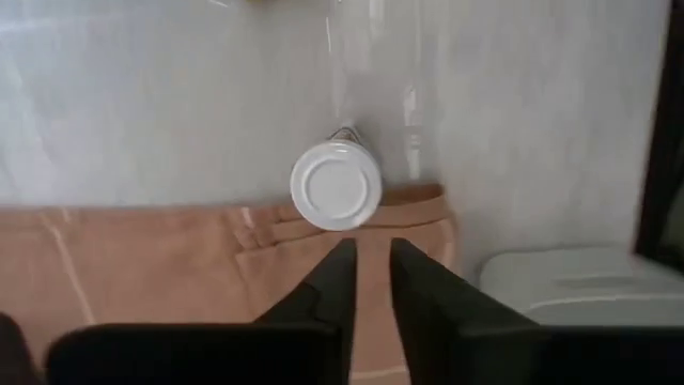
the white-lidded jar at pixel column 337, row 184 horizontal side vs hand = Left.
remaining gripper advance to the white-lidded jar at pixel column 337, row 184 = 6cm.
